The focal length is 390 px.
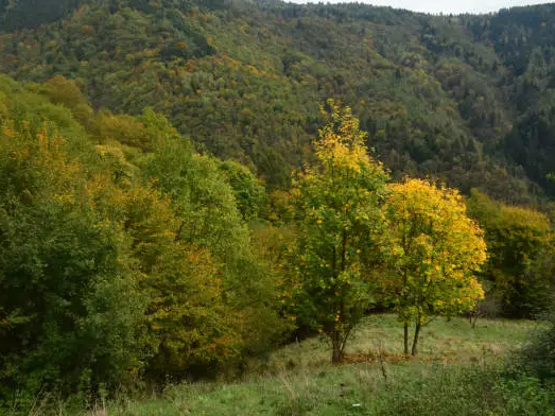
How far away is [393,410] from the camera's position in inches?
290

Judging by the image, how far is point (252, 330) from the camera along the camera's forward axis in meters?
26.0

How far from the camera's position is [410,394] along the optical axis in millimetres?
7873

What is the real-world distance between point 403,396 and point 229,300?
55.7ft

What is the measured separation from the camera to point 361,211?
1360cm

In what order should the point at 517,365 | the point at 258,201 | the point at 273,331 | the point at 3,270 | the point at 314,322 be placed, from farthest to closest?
1. the point at 258,201
2. the point at 273,331
3. the point at 314,322
4. the point at 3,270
5. the point at 517,365

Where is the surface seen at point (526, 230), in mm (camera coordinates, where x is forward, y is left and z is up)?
(53777, -33386, -3063)

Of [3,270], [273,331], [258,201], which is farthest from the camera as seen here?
[258,201]

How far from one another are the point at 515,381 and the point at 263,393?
608 cm

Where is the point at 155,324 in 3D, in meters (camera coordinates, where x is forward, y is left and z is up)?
(17.38, 5.52, -5.26)

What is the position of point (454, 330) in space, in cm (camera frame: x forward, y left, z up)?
(3737, -1660, -1151)

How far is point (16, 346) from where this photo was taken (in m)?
13.3

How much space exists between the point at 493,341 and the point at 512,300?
2662 centimetres

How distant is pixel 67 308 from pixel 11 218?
12.3 feet

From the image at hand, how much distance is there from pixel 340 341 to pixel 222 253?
41.2 feet

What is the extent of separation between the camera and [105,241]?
1460cm

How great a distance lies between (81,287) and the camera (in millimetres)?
14193

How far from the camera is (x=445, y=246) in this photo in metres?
18.7

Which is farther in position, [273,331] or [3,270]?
[273,331]

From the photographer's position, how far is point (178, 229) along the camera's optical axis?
25.7 meters

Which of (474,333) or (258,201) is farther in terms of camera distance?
(258,201)

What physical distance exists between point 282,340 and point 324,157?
2082cm
